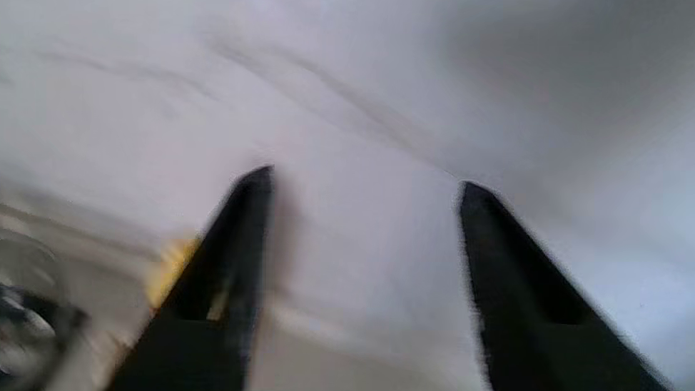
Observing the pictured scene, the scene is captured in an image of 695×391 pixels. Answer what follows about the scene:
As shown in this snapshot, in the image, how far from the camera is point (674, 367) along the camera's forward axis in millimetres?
486

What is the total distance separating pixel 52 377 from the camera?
17.64 inches

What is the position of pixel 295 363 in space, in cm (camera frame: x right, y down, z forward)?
(-5.6, 18.4, 50.2)

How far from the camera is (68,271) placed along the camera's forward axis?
0.505 metres

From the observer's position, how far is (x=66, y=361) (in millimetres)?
458

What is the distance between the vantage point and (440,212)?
1.304 ft

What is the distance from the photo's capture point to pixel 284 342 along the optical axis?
1.688 feet

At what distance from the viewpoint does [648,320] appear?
1.460 ft

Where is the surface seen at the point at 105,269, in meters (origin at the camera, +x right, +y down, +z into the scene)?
(-0.276, 0.084, 0.513)

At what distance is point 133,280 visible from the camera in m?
0.523

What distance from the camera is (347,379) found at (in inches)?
19.69

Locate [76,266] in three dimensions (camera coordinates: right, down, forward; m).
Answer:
(-0.307, 0.081, 0.508)

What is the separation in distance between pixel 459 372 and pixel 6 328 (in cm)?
46.7
